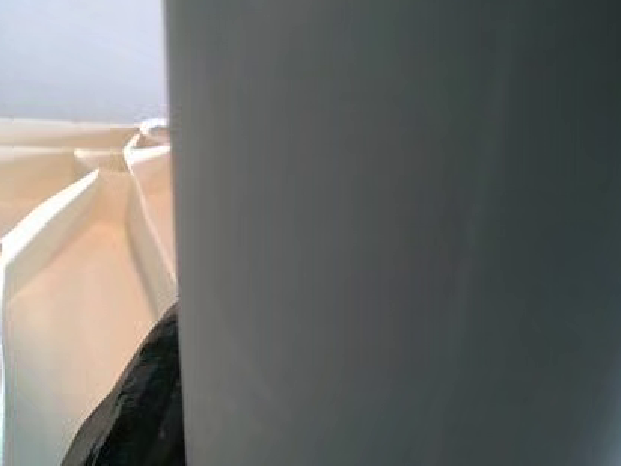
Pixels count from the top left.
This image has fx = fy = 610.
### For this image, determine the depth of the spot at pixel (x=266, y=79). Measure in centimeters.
Roughly 5.1 cm

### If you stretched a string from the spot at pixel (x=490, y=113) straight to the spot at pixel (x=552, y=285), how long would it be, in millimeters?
Roughly 15 mm

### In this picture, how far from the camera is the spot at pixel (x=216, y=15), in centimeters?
Roughly 5.3 cm

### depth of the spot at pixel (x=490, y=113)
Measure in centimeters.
Roughly 4.6 cm

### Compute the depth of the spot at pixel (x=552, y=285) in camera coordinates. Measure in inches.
Roughly 2.0 in

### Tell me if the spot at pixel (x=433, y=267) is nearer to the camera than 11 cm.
Yes

